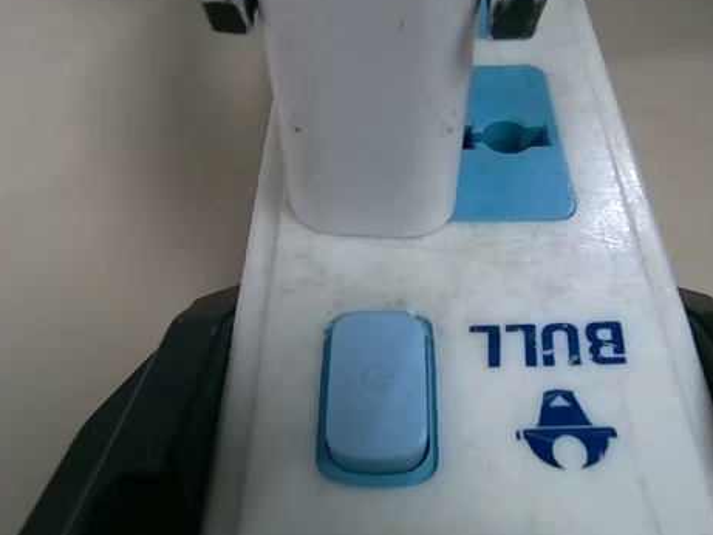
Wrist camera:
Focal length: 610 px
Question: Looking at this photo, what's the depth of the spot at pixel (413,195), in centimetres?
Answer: 7.9 cm.

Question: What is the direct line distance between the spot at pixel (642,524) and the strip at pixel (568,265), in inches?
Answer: 1.3 in.

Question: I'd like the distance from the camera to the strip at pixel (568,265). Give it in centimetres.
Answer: 8.0 cm.

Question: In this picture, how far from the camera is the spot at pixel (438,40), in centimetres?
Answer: 6.2 cm.

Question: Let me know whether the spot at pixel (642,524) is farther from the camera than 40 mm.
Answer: Yes.

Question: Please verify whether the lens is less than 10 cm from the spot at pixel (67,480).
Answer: Yes.

